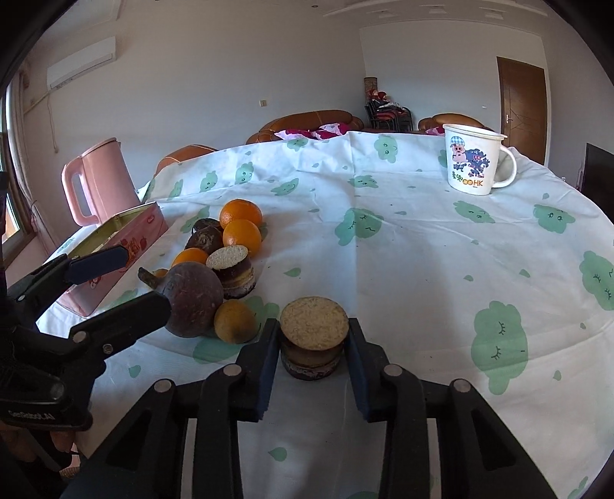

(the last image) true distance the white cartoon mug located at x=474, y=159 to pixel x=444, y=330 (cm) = 26
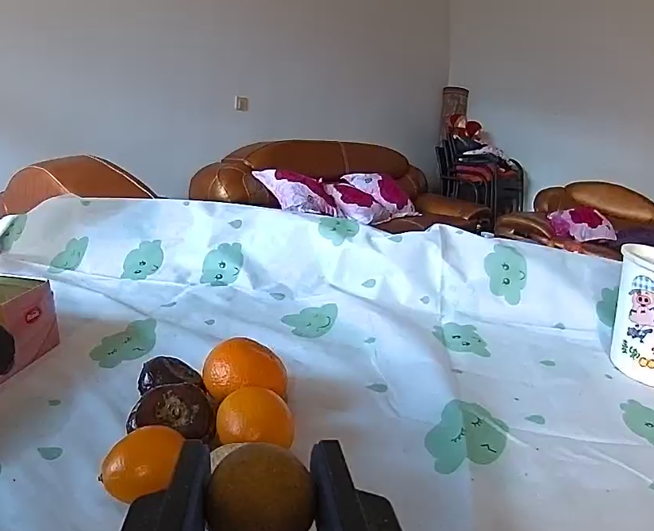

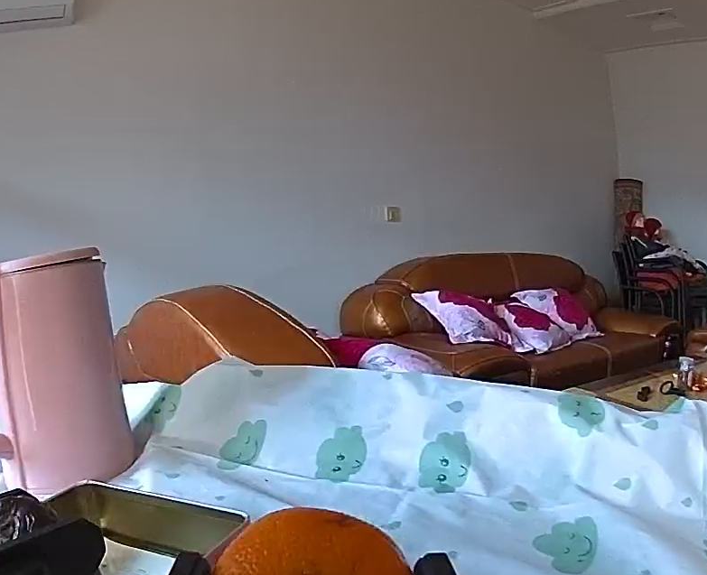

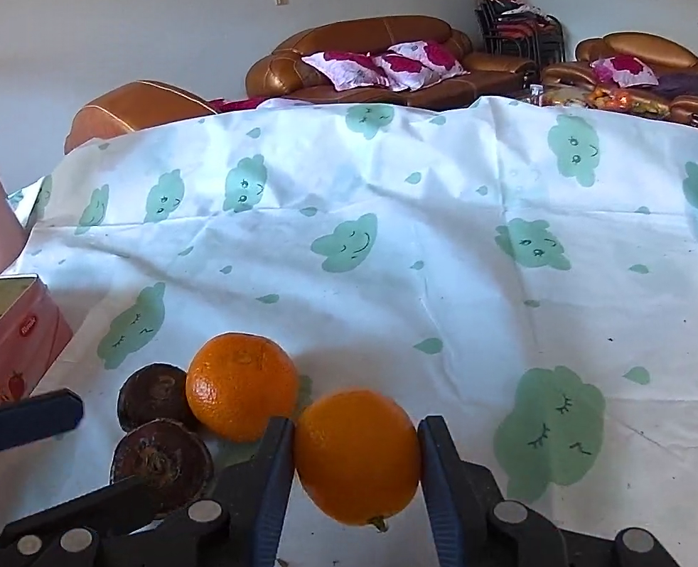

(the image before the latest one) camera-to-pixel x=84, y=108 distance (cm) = 225
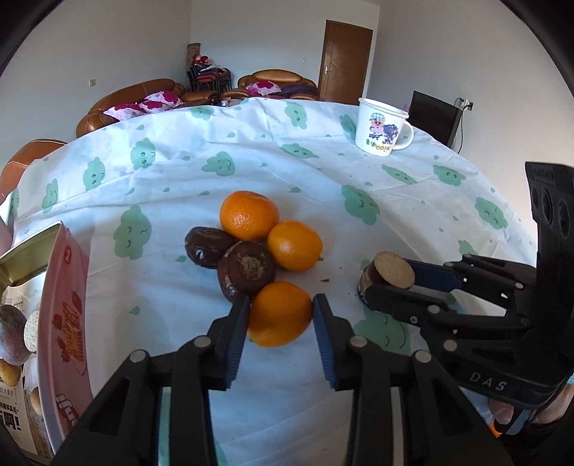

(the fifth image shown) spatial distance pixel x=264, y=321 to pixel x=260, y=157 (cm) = 23
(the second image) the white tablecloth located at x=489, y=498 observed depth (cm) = 20
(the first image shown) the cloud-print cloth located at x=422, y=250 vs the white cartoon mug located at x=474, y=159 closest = cloud-print cloth
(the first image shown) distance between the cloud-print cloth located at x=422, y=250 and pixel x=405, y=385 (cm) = 15
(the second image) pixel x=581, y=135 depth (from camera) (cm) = 384
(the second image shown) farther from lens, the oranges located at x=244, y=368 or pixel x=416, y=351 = pixel x=416, y=351
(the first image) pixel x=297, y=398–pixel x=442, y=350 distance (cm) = 8
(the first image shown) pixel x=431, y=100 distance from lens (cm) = 294
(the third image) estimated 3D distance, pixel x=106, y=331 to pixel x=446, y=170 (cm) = 311
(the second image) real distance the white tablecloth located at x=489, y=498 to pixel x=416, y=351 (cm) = 15
